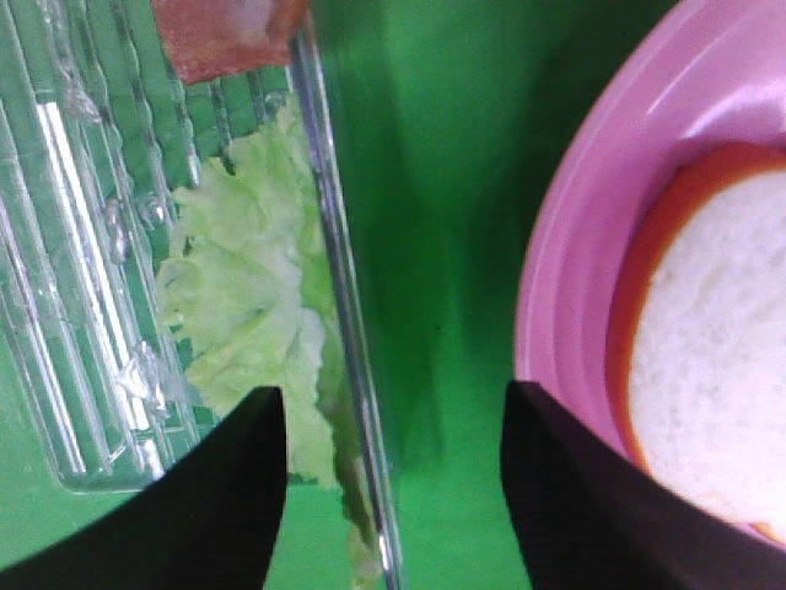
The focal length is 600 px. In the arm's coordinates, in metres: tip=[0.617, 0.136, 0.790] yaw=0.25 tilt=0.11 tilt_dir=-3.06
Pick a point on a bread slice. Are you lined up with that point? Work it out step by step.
Bread slice: pixel (696, 322)
Where the gripper would land: (409, 312)
Error right in the picture ≈ 0.068 m
Error up in the picture ≈ 0.013 m
Picture right, in the arm's axes = (cos(yaw), sin(yaw)) = (cos(0.25), sin(0.25)) = (0.969, 0.247)
Picture up, in the arm's axes = (-sin(yaw), cos(yaw)) = (-0.247, 0.969)
Move = error right × picture right + error up × picture up = 0.068 × (0.969, 0.247) + 0.013 × (-0.247, 0.969) = (0.063, 0.029) m
Goal = tip + move = (0.617, 0.136) + (0.063, 0.029) = (0.680, 0.165) m
Length of the move = √(0.063² + 0.029²) = 0.069 m
Lined up (within 0.02 m)? 0.069 ≥ 0.02, so no
